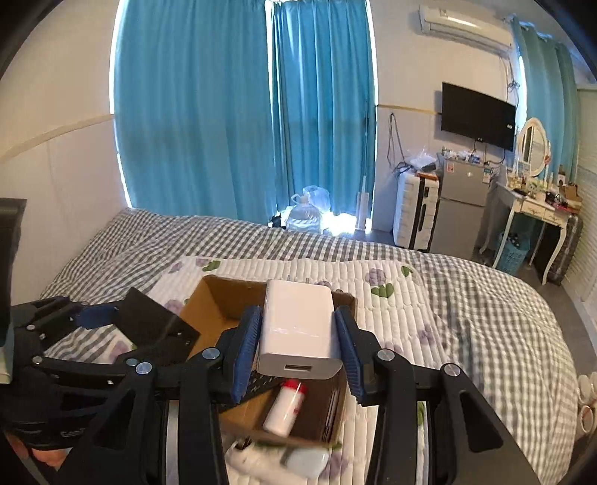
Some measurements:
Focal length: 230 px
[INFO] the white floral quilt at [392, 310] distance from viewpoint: 36.5 centimeters
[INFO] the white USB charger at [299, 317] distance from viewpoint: 10.8 centimeters
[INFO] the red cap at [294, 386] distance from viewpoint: 26.2 centimeters
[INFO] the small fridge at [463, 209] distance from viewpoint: 134.6 centimeters
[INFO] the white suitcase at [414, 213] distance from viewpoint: 149.5 centimeters
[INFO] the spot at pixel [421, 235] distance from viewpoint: 155.6 centimeters
